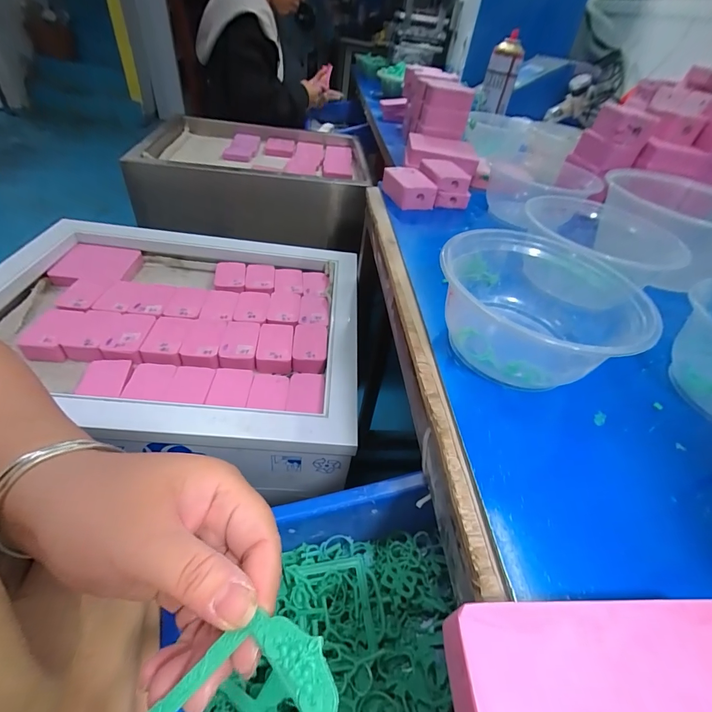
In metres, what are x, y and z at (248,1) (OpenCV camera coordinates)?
(-0.244, -0.807, 0.833)

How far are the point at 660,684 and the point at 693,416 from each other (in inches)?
7.59

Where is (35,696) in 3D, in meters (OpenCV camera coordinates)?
(-0.129, 0.137, 0.148)

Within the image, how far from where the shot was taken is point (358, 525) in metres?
0.281

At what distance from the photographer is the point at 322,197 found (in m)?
0.774

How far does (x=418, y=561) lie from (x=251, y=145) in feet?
3.537

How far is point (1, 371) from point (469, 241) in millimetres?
319

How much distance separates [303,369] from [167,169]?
55.1cm

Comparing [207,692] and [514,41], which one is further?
[514,41]

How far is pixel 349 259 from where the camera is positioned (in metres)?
0.657

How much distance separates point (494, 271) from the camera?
0.963ft

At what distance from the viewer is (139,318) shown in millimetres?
493

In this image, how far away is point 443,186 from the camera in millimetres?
452

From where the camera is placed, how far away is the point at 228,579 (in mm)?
135

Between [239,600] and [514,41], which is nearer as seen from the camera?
[239,600]

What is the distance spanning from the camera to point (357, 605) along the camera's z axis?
0.261 m

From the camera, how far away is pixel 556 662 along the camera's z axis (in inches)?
4.82

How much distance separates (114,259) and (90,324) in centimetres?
18.3

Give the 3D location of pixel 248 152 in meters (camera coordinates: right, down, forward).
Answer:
(-0.261, -0.493, 0.886)

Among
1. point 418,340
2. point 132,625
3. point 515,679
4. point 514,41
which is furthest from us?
point 514,41

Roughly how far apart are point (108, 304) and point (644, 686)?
0.605 meters

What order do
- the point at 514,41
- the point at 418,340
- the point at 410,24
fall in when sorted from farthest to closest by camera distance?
the point at 410,24 > the point at 514,41 > the point at 418,340

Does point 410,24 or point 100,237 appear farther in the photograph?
point 410,24
